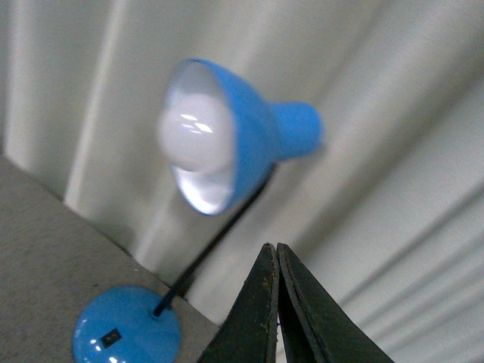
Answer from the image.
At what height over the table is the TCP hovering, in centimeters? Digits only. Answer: 36.5
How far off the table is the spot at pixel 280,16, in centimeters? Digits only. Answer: 42.8
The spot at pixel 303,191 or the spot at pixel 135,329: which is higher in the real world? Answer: spot at pixel 303,191
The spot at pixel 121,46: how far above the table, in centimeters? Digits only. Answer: 31.1
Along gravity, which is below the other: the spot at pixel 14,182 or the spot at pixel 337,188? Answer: spot at pixel 14,182
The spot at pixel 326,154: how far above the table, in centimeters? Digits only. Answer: 34.5
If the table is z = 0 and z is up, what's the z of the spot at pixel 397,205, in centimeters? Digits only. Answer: 34.3
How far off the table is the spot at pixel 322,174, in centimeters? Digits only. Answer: 32.4
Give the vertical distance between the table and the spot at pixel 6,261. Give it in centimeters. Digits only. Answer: 0.0
